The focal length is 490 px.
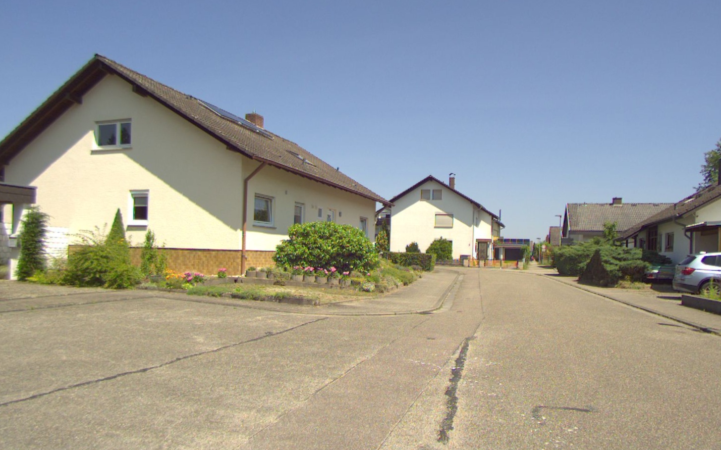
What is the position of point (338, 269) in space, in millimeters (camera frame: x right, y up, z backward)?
(-741, -1451, -16410)

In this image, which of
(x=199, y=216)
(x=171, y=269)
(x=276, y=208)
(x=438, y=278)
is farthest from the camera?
(x=438, y=278)

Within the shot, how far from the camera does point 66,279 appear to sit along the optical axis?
44.8 feet

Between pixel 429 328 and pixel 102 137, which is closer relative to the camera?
pixel 429 328

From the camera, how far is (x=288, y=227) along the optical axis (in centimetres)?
1734

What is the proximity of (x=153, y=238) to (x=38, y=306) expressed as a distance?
742 centimetres

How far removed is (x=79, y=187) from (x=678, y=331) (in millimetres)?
20403

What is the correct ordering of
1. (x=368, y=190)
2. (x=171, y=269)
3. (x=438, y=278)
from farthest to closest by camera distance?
(x=368, y=190), (x=438, y=278), (x=171, y=269)

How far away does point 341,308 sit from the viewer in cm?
1118

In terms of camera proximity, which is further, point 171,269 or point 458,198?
point 458,198

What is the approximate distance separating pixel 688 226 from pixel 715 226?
354 cm

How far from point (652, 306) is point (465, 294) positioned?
5263 mm

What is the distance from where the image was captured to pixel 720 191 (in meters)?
22.1

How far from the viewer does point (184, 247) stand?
690 inches

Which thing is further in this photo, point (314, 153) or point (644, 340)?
point (314, 153)

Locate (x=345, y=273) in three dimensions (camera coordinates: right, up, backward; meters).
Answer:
(-0.52, -1.54, -16.27)

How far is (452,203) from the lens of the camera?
5342 centimetres

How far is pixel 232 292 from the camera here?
12.9m

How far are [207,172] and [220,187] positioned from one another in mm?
781

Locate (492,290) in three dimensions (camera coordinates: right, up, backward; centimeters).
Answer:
(468, -224, -1722)

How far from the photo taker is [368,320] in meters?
9.22

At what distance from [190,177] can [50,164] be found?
7077 millimetres

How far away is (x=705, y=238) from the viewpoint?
2236 cm
